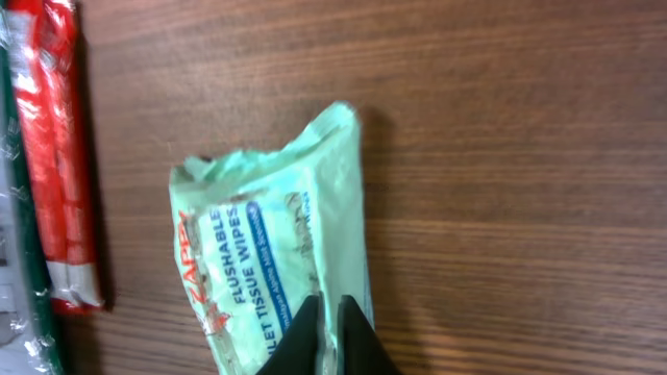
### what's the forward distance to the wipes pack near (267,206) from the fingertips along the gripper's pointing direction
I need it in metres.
0.021 metres

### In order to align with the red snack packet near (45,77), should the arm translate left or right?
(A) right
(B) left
B

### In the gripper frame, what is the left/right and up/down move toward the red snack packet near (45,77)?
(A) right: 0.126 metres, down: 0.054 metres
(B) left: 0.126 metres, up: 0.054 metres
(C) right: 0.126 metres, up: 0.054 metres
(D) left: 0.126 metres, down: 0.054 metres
B

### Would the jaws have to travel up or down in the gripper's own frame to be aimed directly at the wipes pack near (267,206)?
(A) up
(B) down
A

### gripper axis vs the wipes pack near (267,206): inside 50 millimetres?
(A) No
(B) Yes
B

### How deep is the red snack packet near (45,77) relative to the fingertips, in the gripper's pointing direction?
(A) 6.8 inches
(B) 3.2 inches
B

